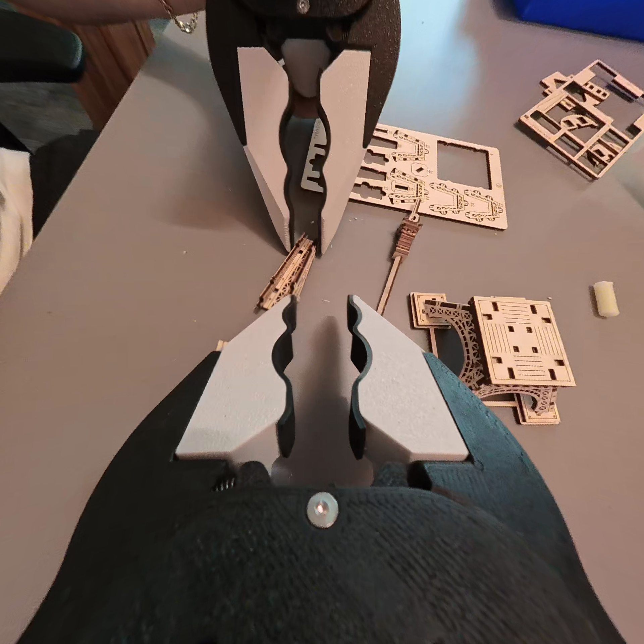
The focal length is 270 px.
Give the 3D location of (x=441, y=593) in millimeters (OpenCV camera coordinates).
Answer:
(18, 41, 41)

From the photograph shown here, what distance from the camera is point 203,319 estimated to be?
16.5 cm

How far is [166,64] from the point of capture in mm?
237

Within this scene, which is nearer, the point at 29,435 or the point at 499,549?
the point at 499,549

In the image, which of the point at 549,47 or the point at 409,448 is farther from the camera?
the point at 549,47

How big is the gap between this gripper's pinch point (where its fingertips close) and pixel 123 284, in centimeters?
12.4

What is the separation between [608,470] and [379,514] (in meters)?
0.200

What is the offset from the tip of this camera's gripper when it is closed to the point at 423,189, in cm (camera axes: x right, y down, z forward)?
(8.2, -9.2, 6.5)

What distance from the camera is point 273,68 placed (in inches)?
5.33

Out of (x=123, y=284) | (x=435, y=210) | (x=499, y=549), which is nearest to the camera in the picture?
(x=499, y=549)

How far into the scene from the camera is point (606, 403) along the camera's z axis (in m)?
0.173

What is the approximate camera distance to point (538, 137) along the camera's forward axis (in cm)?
25.8

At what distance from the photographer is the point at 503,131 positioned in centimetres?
25.6

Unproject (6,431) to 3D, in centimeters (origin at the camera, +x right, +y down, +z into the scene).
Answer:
(-15.7, 5.4, 13.4)

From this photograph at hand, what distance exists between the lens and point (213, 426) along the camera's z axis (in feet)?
0.225

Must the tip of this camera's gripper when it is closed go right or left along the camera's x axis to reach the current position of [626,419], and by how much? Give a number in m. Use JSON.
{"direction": "right", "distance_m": 0.193}

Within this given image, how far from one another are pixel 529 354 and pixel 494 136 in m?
0.228

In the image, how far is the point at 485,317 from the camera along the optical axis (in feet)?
0.475

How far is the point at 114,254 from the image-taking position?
0.566ft

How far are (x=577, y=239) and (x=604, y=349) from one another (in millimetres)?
92

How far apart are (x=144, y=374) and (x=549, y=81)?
1.528 feet

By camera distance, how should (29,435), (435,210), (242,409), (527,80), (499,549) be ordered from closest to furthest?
(499,549) < (242,409) < (29,435) < (435,210) < (527,80)

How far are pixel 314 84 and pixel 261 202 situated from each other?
0.077 meters

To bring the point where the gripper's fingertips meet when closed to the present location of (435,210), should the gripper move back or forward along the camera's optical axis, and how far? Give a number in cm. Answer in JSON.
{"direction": "forward", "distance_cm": 5.8}

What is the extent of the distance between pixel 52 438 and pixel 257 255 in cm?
14.6

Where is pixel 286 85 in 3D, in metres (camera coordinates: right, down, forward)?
(-0.018, -0.121, 0.138)
